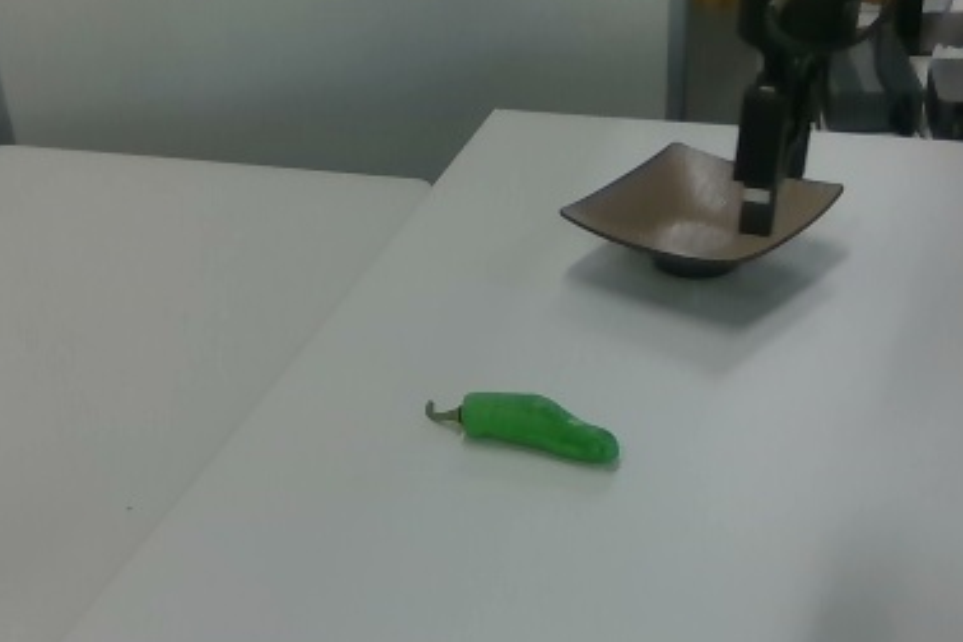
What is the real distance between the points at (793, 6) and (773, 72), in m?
0.042
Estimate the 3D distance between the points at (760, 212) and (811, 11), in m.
0.127
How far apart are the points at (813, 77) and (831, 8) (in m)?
0.068
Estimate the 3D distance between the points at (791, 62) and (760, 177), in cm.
7.1
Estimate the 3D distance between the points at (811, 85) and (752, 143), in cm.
6.1
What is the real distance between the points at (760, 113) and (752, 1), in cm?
6.9
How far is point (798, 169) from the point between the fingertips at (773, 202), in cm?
4.5
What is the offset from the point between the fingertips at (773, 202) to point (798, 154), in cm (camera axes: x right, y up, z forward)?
2.2, 3.7, 1.9
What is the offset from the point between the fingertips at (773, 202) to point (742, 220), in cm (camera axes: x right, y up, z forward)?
-2.9, -2.0, -3.7
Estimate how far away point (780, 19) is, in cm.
94.2
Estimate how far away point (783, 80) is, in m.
0.964
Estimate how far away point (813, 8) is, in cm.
93.4
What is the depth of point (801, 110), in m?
0.979
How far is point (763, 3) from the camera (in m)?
0.945
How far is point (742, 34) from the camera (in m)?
0.969
